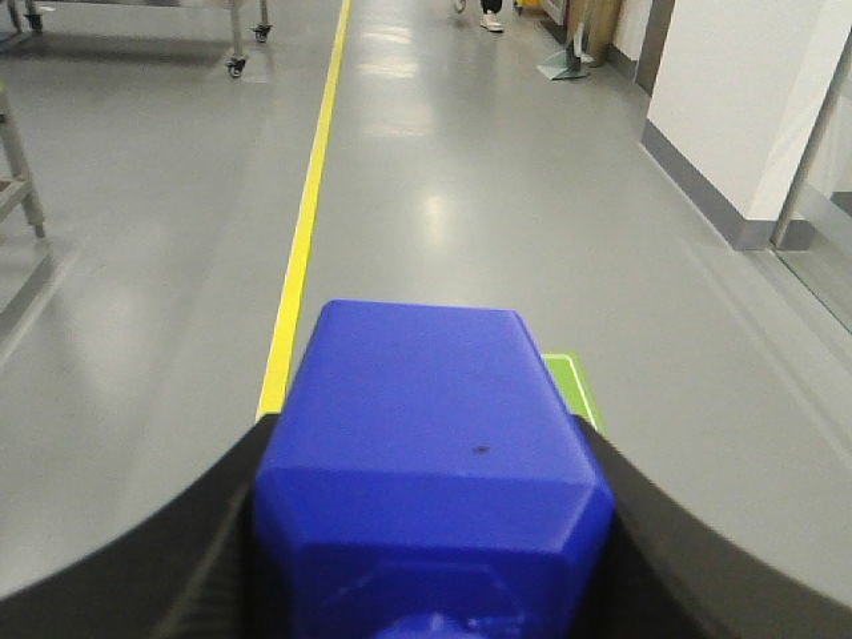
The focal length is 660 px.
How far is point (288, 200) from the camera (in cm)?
235.1
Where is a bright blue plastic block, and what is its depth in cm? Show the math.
Pixel: (430, 479)
Endpoints: (260, 469), (598, 469)
Size in pixels = 598 − 260 = 338 px
Actual size ≈ 4.5 cm
Depth = focal length × actual size / size in pixels = 660 × 4.5 / 338 = 8.8 cm
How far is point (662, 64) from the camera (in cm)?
273.5
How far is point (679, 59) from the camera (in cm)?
259.0
